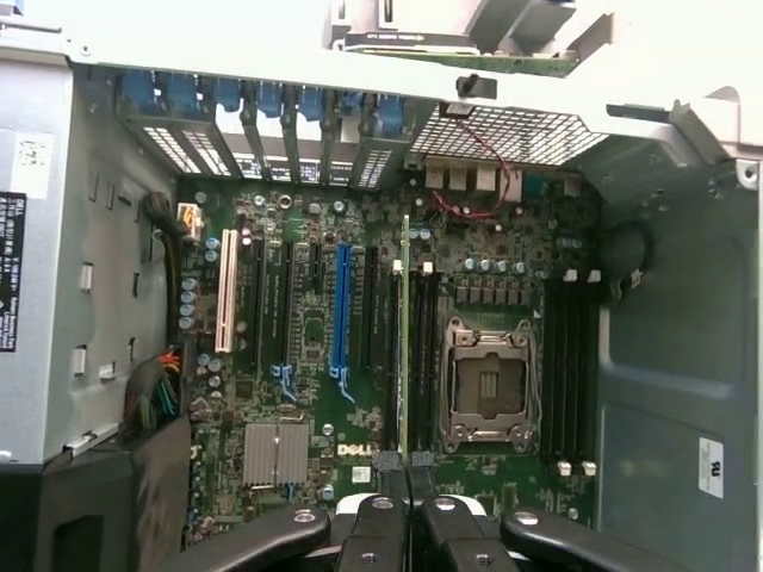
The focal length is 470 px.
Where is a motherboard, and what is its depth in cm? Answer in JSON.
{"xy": [361, 324], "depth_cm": 35.0}
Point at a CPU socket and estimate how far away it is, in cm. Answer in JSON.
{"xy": [489, 402], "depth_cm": 35.9}
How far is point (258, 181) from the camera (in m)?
0.345
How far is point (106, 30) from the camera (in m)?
0.191
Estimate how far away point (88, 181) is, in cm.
21.2
